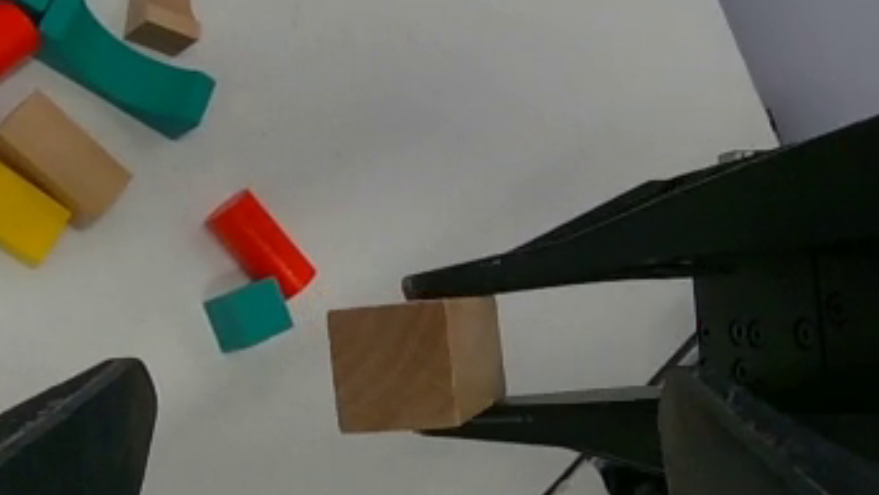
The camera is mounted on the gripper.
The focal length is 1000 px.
Which side of the teal cube at (247, 313), left or right from the camera's view, can a gripper come in from sideways with no risk of bumping the small tan block at (59, 156)? Answer: right
After rotating this photo by 360 degrees, is the teal cube at (247, 313) to the left or right of the small tan block at (59, 156)? Answer: right
Does the teal arch at (125, 64) lie within pixel columns width / 2 to width? Answer: no
Treated as a south-up map, would the red cylinder at (260, 242) lie to the north of the teal arch at (125, 64)? Answer: yes
To set a block down between the red cylinder at (260, 242) and the teal arch at (125, 64) in the image, which side of the red cylinder at (260, 242) should it go on, right or left? Answer: left
